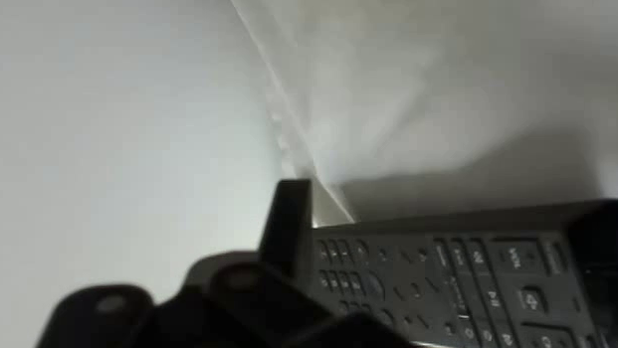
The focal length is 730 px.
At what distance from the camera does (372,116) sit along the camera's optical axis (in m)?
0.25

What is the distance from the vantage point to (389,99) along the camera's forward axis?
0.786 feet

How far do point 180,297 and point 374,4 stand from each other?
0.14 metres

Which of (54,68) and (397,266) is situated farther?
(54,68)

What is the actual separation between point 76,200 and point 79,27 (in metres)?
0.09

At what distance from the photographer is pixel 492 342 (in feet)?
0.73

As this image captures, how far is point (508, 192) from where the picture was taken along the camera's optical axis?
0.709 feet

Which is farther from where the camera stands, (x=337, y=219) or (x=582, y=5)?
(x=337, y=219)

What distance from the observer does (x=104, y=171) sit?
40.0 cm

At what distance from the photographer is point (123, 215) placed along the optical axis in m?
0.40

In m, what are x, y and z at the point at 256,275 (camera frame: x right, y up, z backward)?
(-0.008, -0.016, -0.118)

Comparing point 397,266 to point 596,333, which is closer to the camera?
point 596,333

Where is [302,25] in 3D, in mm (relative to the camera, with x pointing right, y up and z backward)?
(-2, 53, -259)

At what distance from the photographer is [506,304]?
208 millimetres

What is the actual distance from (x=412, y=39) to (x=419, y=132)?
3.0 cm

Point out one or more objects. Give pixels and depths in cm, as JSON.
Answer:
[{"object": "remote", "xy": [487, 286], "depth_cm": 21.3}]

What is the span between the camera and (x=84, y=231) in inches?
15.59

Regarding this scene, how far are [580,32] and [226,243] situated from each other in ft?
0.87
